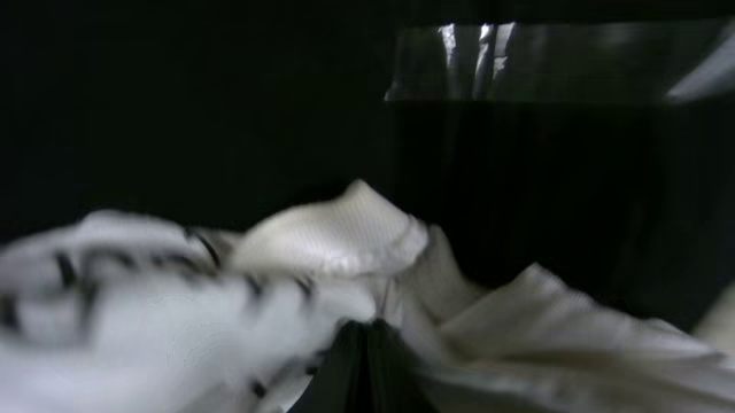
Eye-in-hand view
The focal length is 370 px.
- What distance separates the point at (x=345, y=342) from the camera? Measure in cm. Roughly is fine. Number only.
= 8
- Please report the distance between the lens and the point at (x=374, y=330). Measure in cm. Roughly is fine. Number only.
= 8
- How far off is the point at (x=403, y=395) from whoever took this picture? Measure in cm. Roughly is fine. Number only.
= 6
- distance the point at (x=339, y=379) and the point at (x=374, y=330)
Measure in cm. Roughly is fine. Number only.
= 2
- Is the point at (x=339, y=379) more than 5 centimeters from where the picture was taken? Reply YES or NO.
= YES
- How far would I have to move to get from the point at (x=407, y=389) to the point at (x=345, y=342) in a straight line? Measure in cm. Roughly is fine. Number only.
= 2
